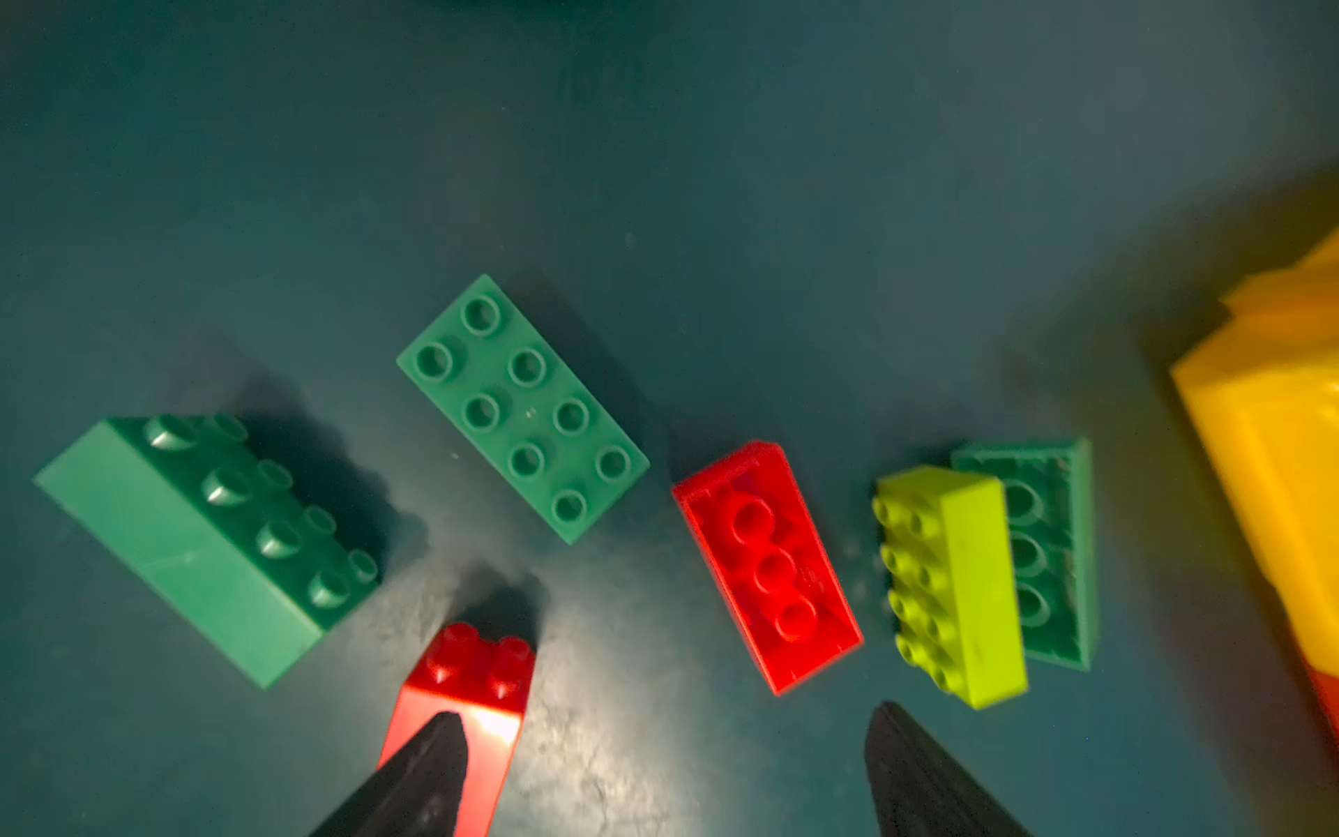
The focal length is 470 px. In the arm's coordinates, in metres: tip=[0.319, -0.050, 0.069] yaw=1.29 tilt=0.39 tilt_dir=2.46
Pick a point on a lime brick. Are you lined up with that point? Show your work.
Lime brick: pixel (956, 579)
Spot straight below the gripper: (628, 588)
Gap right in the picture ≈ 0.092 m
Gap up in the picture ≈ 0.009 m
Picture right, in the arm's axes = (cos(yaw), sin(yaw)) = (cos(1.29), sin(1.29)) = (0.277, 0.961)
Picture up, in the arm's axes = (-sin(yaw), cos(yaw)) = (-0.961, 0.277)
Move = gap right · picture right + gap up · picture up = 0.092 · (0.277, 0.961) + 0.009 · (-0.961, 0.277) = (0.017, 0.091) m
Goal = tip + move = (0.319, -0.050) + (0.017, 0.091) = (0.336, 0.041) m
Length of the move = √(0.017² + 0.091²) = 0.093 m
Lined up (within 0.02 m)? 0.093 ≥ 0.02, so no
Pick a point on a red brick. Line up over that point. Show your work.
Red brick: pixel (768, 566)
Spot straight below the gripper: (628, 588)
Gap right in the picture ≈ 0.039 m
Gap up in the picture ≈ 0.011 m
Picture right, in the arm's axes = (cos(yaw), sin(yaw)) = (cos(1.29), sin(1.29)) = (0.277, 0.961)
Picture up, in the arm's axes = (-sin(yaw), cos(yaw)) = (-0.961, 0.277)
Move = gap right · picture right + gap up · picture up = 0.039 · (0.277, 0.961) + 0.011 · (-0.961, 0.277) = (0.000, 0.041) m
Goal = tip + move = (0.319, -0.050) + (0.000, 0.041) = (0.319, -0.009) m
Length of the move = √(0.000² + 0.041²) = 0.041 m
Lined up before the move (within 0.02 m)? 0.041 ≥ 0.02, so no
